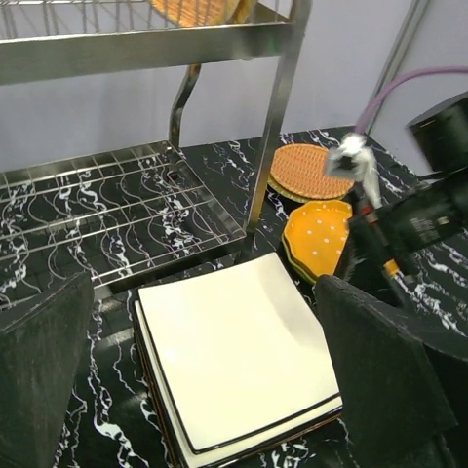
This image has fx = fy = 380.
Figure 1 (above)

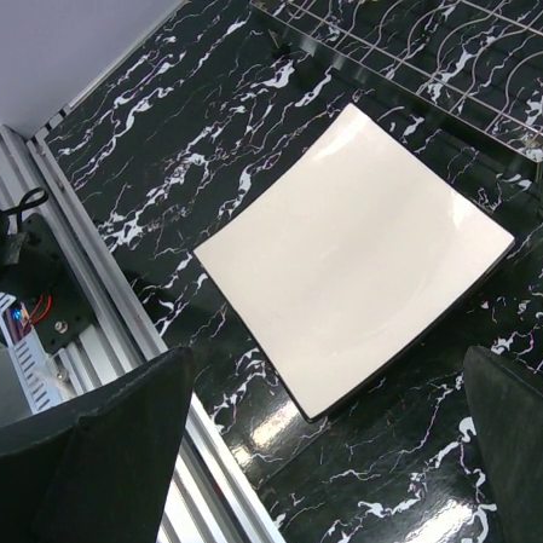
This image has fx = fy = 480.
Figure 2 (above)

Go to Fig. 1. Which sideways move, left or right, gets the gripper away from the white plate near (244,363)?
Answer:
left
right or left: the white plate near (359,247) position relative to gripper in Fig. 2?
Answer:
right
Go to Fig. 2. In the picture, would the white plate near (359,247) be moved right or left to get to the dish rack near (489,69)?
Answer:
right
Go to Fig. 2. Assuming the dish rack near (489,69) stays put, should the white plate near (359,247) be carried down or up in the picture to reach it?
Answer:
up
